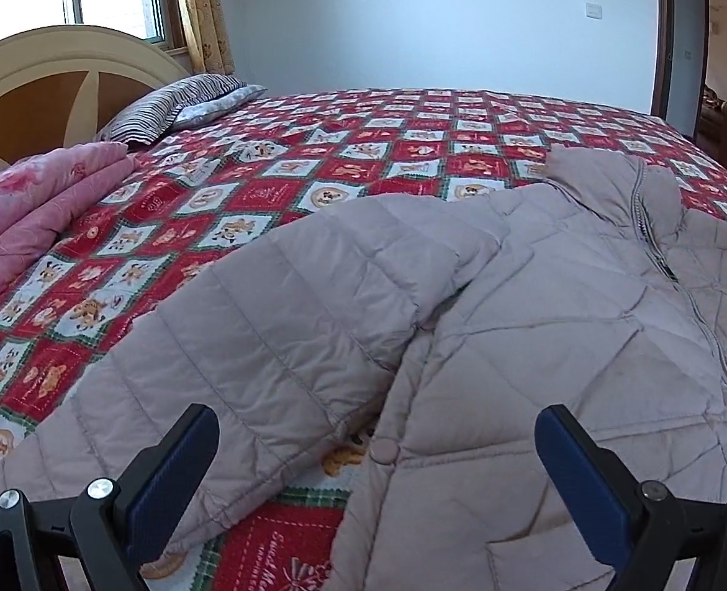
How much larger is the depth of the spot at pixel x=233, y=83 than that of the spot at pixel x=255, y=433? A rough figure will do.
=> Just about 42 inches.
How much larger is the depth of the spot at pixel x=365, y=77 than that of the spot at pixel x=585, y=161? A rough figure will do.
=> Just about 64 inches.
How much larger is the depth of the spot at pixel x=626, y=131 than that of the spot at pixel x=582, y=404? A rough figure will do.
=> Just about 23 inches.
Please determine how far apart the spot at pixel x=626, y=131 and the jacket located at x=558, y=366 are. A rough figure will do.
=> 36 inches
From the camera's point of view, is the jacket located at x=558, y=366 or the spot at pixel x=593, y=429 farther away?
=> My answer is the jacket located at x=558, y=366.
